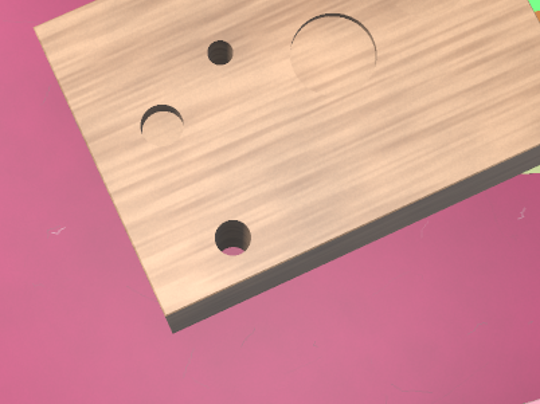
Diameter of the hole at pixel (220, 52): 1.0 cm
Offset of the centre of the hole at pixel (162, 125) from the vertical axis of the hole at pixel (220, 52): 3.5 cm
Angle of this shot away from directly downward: 12°
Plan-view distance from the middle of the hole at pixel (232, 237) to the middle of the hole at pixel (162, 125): 4.9 cm
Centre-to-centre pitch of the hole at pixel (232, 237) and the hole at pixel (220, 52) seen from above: 6.9 cm
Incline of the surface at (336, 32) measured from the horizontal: 0°
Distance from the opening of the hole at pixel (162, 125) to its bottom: 0.9 cm
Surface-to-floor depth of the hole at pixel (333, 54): 0.4 cm
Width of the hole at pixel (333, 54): 3.2 cm
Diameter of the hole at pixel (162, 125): 1.6 cm
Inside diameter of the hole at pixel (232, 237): 1.3 cm
